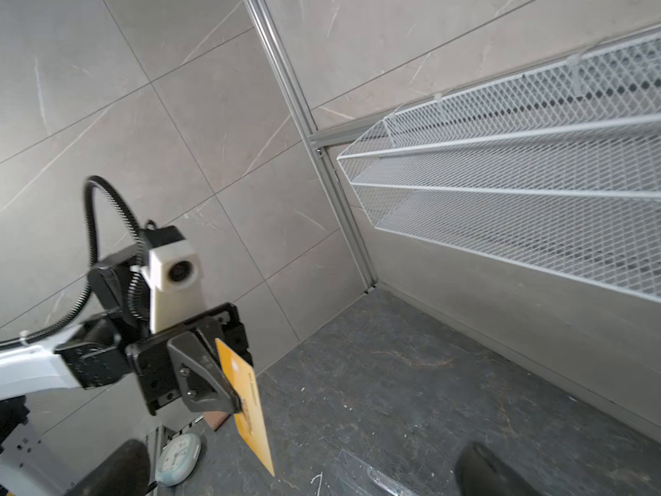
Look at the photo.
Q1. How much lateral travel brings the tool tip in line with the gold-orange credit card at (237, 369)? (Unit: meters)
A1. About 0.048 m left.

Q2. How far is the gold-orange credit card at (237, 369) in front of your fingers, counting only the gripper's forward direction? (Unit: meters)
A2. Close to 0.098 m.

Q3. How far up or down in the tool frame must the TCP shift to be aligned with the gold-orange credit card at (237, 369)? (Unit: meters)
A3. Go 0.057 m down.

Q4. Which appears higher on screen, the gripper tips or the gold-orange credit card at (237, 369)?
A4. The gold-orange credit card at (237, 369) is higher in the image.

